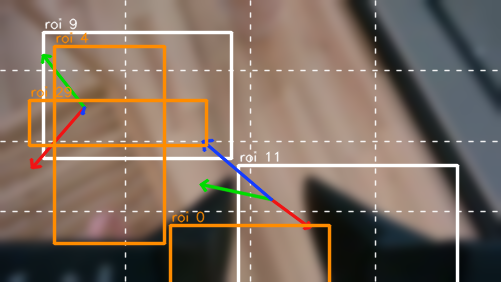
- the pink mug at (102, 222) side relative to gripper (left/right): left
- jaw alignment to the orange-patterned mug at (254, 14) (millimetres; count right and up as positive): (-4, +95)
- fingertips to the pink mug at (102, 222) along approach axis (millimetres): 106
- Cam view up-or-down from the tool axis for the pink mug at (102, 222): down
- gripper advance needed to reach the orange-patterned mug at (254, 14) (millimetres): 262
